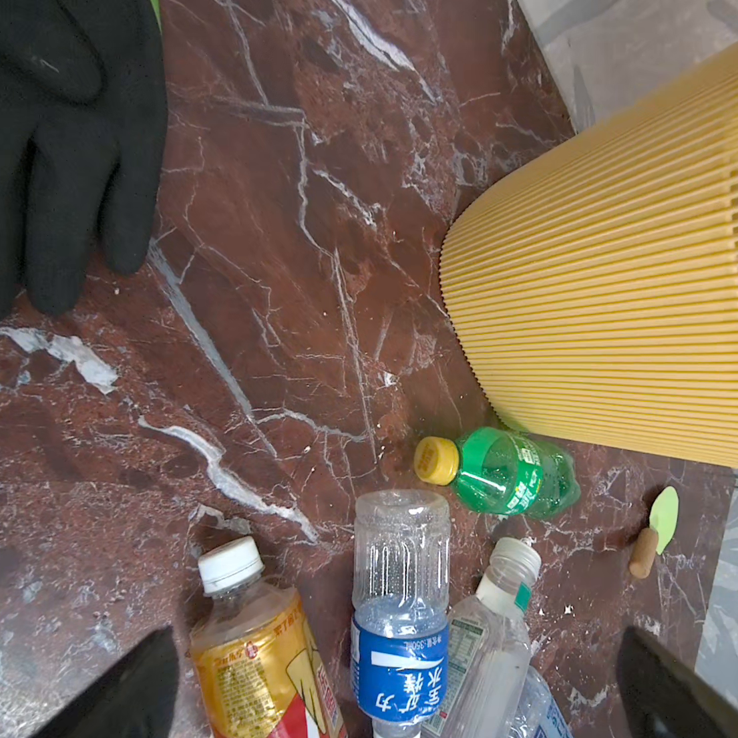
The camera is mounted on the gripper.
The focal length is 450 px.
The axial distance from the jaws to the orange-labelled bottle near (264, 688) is seven centimetres.
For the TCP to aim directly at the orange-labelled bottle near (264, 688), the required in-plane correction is six centimetres left and thirteen centimetres down.
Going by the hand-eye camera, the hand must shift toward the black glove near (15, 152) up.
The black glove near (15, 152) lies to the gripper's left.
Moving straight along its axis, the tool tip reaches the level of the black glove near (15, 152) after fifteen centimetres.
